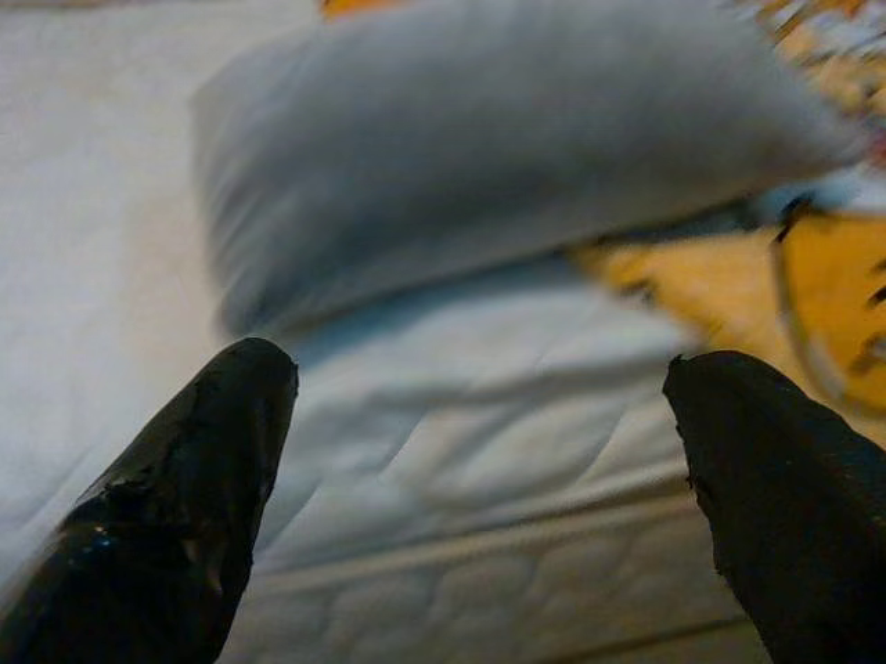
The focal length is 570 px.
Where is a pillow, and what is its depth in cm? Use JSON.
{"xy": [420, 144], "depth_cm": 29.3}
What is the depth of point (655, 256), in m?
0.342
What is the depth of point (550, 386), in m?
0.312
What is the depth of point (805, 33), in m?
0.505
